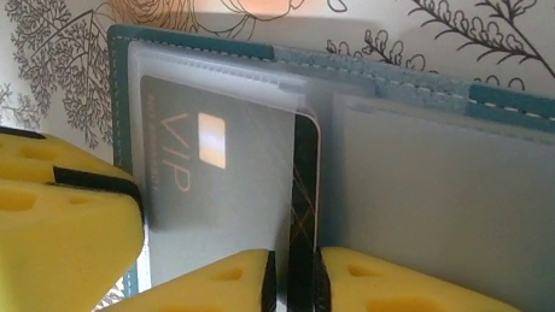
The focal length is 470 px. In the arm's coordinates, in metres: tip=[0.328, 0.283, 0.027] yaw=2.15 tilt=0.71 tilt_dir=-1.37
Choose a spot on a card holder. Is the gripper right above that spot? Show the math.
Card holder: at (520, 198)
Going straight down, the gripper lands at: (298, 267)
Offset right in the picture ≈ 0.038 m
Offset up in the picture ≈ 0.024 m
Picture right, in the arm's axes = (cos(yaw), sin(yaw)) = (cos(2.15), sin(2.15)) = (-0.547, 0.837)
Picture up, in the arm's axes = (-sin(yaw), cos(yaw)) = (-0.837, -0.547)
Move = offset right · picture right + offset up · picture up = 0.038 · (-0.547, 0.837) + 0.024 · (-0.837, -0.547) = (-0.041, 0.019) m
Goal = tip + move = (0.328, 0.283) + (-0.041, 0.019) = (0.287, 0.302) m
Distance to move = √((-0.041)² + 0.019²) = 0.045 m
Lined up (within 0.02 m)? 0.045 ≥ 0.02, so no
